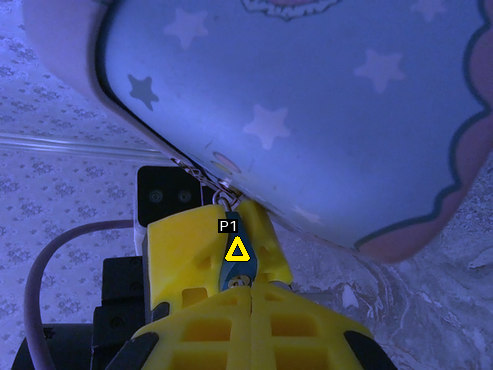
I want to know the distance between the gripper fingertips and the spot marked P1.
17 mm
